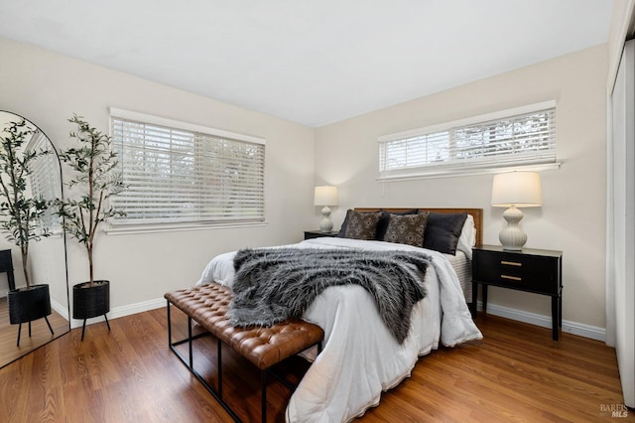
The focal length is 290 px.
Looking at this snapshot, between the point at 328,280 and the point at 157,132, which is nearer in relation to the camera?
the point at 328,280

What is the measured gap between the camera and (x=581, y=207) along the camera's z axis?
2396mm

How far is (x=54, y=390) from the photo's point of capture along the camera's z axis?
1.69 m

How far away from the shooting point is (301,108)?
3.87 meters

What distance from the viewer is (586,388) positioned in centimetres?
168

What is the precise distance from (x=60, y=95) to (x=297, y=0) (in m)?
2.26

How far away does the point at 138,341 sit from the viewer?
232cm

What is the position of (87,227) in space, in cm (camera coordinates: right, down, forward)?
(-214, 15, 267)

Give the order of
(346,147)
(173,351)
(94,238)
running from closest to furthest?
(173,351), (94,238), (346,147)

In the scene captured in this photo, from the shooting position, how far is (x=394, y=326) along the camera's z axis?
63.8 inches

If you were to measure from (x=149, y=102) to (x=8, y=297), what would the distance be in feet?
6.76

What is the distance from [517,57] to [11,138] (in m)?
4.22

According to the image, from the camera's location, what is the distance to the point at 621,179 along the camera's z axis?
5.37ft

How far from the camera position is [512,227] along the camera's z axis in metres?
2.54

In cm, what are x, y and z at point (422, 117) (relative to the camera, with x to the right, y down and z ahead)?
(125, -112, 342)

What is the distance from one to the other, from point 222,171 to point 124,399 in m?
2.55

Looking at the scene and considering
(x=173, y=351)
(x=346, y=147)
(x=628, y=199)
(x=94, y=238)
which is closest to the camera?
(x=628, y=199)

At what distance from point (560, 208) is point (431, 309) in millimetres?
1575

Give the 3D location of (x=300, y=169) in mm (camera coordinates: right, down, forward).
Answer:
(-277, -672, 4551)

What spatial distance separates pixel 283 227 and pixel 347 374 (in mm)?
3047

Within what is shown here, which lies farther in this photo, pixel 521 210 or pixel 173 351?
pixel 521 210

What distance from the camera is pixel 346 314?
143 cm

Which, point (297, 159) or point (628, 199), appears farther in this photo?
point (297, 159)
